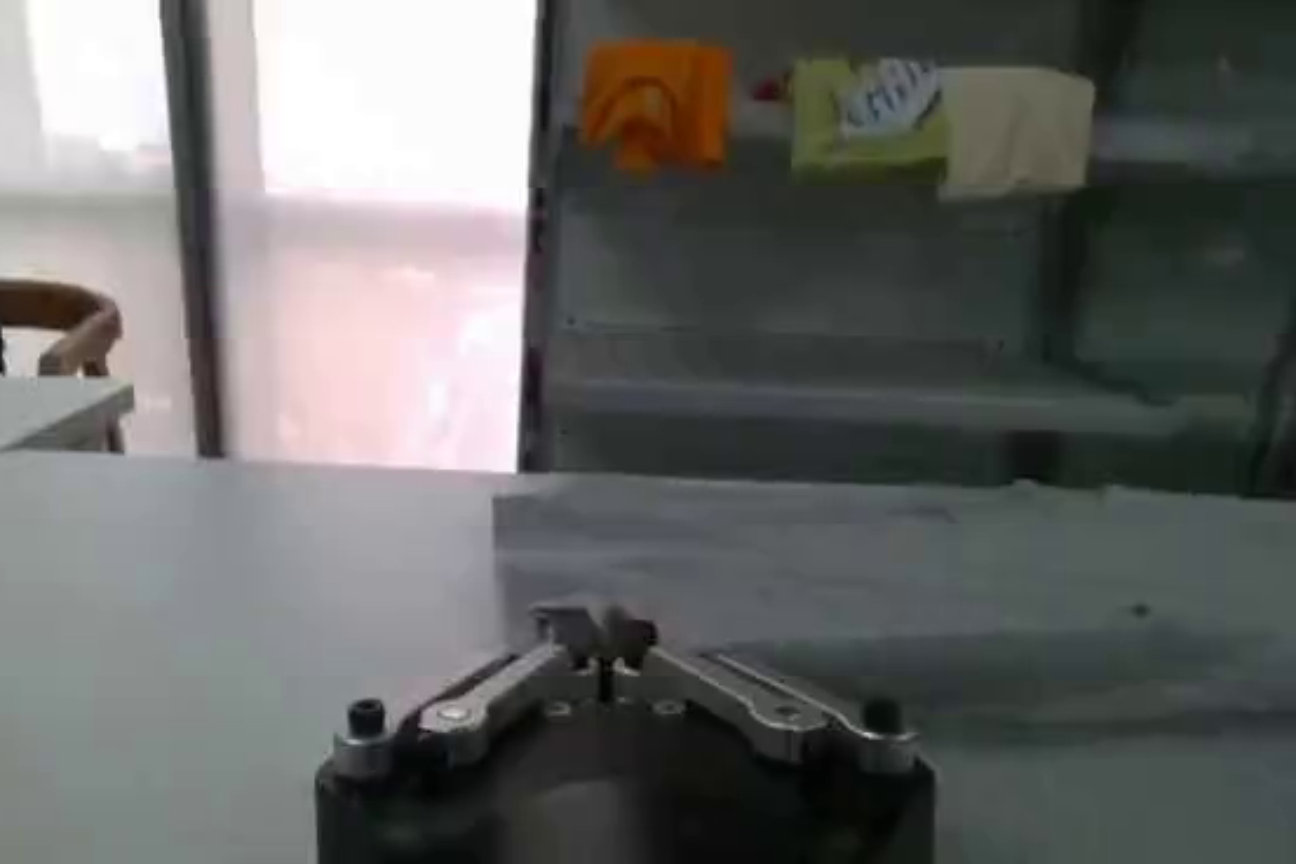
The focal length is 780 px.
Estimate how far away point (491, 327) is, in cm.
158.2
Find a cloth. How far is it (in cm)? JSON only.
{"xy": [656, 97], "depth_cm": 92.9}
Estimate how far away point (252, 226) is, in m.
1.568
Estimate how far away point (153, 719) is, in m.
0.270
